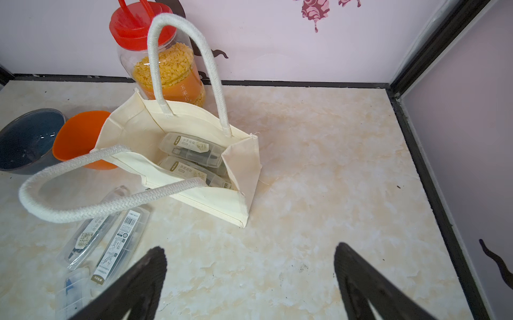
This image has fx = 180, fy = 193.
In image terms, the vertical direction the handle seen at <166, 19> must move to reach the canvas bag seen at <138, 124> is down.
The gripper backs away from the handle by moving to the right.
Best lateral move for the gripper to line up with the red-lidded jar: left.
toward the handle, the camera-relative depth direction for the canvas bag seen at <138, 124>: closer
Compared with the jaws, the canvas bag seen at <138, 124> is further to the left in the image.
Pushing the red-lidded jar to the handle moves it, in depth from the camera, closer
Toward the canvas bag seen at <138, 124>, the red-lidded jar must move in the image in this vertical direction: down.
